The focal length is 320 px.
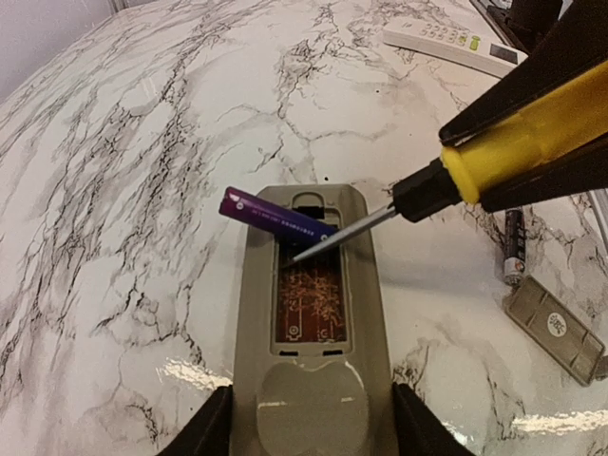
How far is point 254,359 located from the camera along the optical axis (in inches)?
3.49

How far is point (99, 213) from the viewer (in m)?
0.16

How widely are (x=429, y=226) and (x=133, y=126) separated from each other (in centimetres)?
21.2

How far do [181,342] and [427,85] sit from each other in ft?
0.75

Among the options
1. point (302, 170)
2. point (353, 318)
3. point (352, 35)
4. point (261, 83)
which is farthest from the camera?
point (352, 35)

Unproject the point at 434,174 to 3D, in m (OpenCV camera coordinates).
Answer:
(0.034, -0.016, 0.082)

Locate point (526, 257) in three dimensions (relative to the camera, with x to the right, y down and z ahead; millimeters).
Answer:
(103, 11, 128)

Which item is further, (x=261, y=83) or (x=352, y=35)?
(x=352, y=35)

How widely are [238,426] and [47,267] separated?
0.486 ft

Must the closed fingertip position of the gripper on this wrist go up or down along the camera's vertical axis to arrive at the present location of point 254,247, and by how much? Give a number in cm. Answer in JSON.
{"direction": "up", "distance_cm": 4.8}

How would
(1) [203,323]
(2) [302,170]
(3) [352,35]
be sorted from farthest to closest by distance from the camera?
(3) [352,35]
(2) [302,170]
(1) [203,323]

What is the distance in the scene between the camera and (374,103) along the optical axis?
0.20 metres

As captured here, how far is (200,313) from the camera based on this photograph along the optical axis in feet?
0.41

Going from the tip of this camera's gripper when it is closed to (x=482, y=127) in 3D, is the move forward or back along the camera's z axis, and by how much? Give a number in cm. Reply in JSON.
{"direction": "back", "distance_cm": 2.3}

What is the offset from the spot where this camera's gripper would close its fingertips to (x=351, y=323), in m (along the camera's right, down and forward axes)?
(0.012, -0.026, 0.001)

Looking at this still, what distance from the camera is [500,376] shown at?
10.1 centimetres

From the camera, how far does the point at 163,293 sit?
130 millimetres

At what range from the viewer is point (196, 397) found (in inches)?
4.12

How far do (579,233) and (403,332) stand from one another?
0.12 m

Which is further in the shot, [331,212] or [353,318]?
[331,212]

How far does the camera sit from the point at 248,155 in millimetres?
175

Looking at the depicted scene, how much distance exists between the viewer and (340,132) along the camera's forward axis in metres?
0.18

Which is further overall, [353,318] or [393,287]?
[393,287]

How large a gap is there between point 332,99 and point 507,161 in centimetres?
15.5

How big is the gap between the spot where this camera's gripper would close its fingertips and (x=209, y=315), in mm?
56

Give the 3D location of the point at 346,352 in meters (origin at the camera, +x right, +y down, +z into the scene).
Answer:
(0.010, 0.034, 0.088)

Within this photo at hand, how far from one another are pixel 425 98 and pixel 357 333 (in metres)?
0.18
